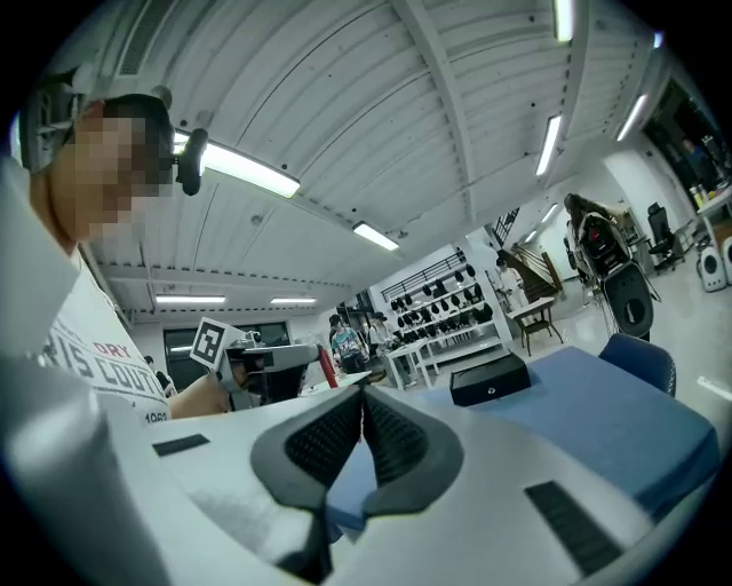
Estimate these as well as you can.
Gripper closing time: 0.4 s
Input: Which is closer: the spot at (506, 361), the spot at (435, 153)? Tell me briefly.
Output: The spot at (506, 361).
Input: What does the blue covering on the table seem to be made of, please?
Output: Fabric, by the look of it
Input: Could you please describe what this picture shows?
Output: A fisheye view from a gripper shows a person in a printed shirt holding a device with a square black-and-white marker, beside a table with a blue covering in a large white room with shelves and other people in the background.
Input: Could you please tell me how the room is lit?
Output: It is brightly lit by long white lights on the ceiling.
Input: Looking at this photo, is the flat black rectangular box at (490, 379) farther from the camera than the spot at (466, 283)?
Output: no
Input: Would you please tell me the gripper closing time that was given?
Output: The gripper closing time given is 0.4 s.
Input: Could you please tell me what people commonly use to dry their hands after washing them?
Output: A towel
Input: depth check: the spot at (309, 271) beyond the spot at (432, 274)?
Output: no
